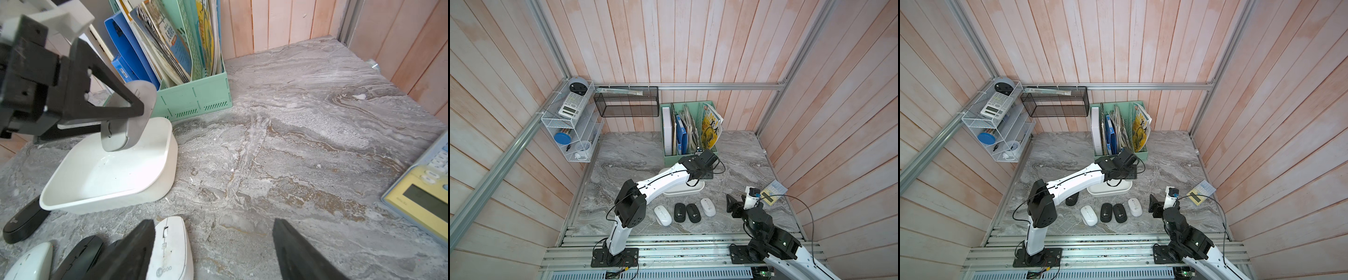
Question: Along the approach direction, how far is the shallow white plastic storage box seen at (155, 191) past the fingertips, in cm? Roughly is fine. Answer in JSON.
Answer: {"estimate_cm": 14}

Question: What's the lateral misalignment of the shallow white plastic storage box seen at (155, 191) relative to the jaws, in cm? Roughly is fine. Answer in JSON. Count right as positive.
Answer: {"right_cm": -11}

